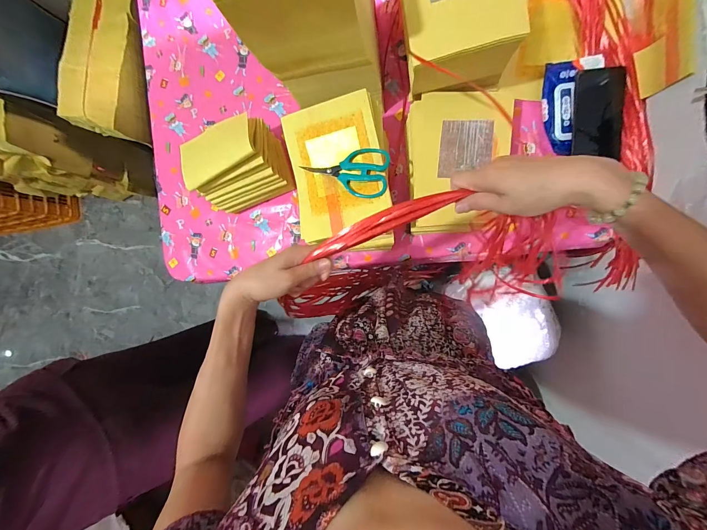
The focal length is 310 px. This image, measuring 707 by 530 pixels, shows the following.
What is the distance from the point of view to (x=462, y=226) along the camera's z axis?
560mm

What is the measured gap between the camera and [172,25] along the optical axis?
704 mm

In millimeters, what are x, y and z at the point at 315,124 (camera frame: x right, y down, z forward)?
(-66, -242, 536)

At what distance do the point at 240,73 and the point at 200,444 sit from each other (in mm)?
719

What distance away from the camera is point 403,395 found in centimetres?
26.5

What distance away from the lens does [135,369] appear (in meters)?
0.81

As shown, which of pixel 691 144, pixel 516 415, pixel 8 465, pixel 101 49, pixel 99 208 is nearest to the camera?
pixel 516 415

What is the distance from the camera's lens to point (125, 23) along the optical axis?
880 millimetres

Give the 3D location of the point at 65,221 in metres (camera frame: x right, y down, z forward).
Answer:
(-1.460, -0.221, 1.574)

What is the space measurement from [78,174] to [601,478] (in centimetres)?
175.3

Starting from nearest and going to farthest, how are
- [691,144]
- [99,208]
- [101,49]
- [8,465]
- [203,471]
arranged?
[203,471] < [691,144] < [8,465] < [101,49] < [99,208]

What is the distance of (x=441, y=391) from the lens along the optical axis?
0.815 feet

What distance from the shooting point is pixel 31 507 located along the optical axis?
20.38 inches

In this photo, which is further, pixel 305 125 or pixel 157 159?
pixel 157 159

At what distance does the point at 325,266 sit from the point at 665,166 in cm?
58.1

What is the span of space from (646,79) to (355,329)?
2.140 ft

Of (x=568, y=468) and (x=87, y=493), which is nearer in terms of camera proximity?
(x=568, y=468)

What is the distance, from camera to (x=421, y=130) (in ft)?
1.92

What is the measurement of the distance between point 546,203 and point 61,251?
216.2 centimetres

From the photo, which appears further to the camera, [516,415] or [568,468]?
[516,415]

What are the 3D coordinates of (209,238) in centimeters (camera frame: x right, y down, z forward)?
(-32.9, -6.0, 71.1)

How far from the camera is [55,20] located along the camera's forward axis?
1006 mm

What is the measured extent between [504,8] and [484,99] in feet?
0.46
